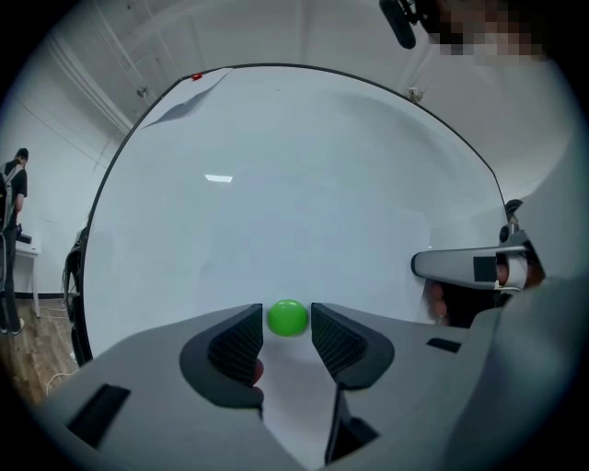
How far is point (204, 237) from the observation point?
11.2 cm

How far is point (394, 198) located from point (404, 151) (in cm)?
9.2

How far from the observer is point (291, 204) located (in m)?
0.123

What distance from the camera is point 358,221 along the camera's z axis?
0.406 feet

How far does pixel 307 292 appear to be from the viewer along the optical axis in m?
0.110

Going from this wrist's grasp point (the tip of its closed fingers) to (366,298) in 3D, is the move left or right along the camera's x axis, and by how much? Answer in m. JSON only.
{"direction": "right", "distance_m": 0.057}

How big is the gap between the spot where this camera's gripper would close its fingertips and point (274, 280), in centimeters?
2.9

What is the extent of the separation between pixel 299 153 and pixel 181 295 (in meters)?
0.183

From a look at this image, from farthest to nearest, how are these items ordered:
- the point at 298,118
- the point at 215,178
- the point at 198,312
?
the point at 298,118
the point at 215,178
the point at 198,312

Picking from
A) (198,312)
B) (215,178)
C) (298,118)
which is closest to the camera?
(198,312)

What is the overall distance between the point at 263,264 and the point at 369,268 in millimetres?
94

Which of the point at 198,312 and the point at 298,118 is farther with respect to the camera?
the point at 298,118

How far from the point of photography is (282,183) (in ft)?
0.413

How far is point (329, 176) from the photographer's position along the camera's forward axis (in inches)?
5.14

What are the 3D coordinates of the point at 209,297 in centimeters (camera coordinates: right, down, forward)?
(-7.5, 5.5, 10.5)

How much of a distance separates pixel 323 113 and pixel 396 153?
0.111 metres

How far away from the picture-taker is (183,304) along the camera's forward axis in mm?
100

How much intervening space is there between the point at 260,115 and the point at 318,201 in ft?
0.459

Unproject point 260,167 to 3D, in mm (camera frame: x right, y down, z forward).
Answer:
(-33, -66, 128)

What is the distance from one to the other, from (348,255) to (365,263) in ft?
0.062

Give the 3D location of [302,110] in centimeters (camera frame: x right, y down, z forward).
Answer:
(1.0, -16.5, 14.9)

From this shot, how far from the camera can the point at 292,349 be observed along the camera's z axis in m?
0.117

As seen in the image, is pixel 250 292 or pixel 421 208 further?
pixel 421 208

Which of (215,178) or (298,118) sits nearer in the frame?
(215,178)

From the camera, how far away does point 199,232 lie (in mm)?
113

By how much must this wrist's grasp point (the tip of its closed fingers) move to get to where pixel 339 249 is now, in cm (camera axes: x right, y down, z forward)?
(3.1, -4.0, 0.8)
